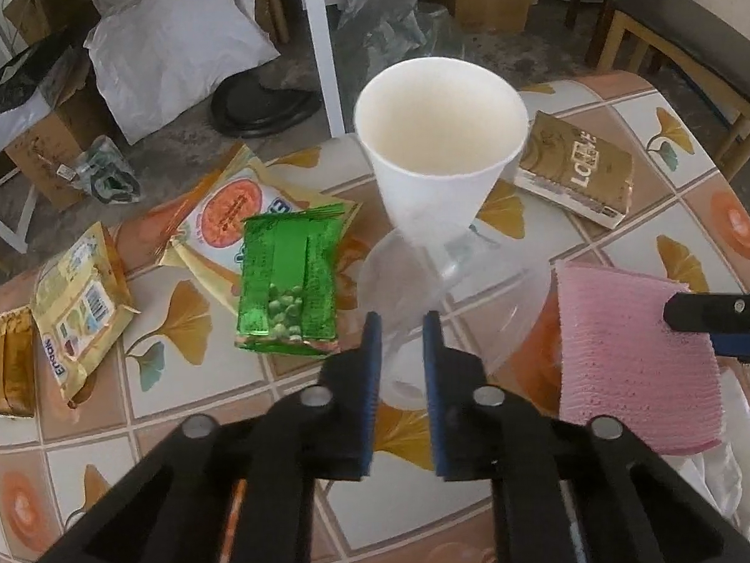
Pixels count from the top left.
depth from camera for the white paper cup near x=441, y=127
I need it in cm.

16.9 centimetres

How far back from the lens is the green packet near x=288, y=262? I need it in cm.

17.3 centimetres

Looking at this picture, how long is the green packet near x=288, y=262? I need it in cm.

6.7 centimetres

